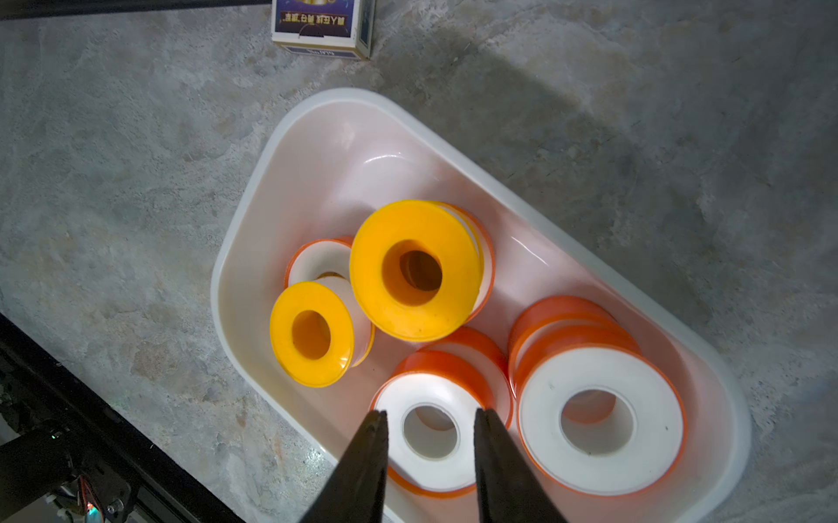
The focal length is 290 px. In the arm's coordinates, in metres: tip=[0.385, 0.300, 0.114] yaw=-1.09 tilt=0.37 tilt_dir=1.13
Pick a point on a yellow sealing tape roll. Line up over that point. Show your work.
Yellow sealing tape roll: pixel (417, 307)
Spot straight below the gripper: (462, 310)
Gap right in the picture ~ -0.014 m
Gap up in the picture ~ 0.022 m
Picture right, in the arm's axes = (cos(yaw), sin(yaw)) = (cos(-1.09), sin(-1.09)) = (0.462, -0.887)
Picture up, in the arm's axes = (-sin(yaw), cos(yaw)) = (0.887, 0.462)
Move = gap right * picture right + gap up * picture up = -0.014 * (0.462, -0.887) + 0.022 * (0.887, 0.462) = (0.013, 0.023) m
Goal = tip + move = (0.385, 0.300) + (0.013, 0.023) = (0.398, 0.323) m
Distance to move = sqrt(0.013**2 + 0.023**2) = 0.026 m
Lined up before the move (within 0.02 m)? 0.026 >= 0.02, so no
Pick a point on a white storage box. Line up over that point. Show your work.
White storage box: pixel (350, 157)
Spot straight below the gripper: (462, 310)
Gap right in the picture ~ -0.073 m
Gap up in the picture ~ 0.093 m
Picture right, in the arm's axes = (cos(yaw), sin(yaw)) = (cos(-1.09), sin(-1.09)) = (0.462, -0.887)
Picture up, in the arm's axes = (-sin(yaw), cos(yaw)) = (0.887, 0.462)
Move = gap right * picture right + gap up * picture up = -0.073 * (0.462, -0.887) + 0.093 * (0.887, 0.462) = (0.049, 0.108) m
Goal = tip + move = (0.385, 0.300) + (0.049, 0.108) = (0.434, 0.408) m
Distance to move = sqrt(0.049**2 + 0.108**2) = 0.119 m
Lined up before the move (within 0.02 m)? 0.119 >= 0.02, so no
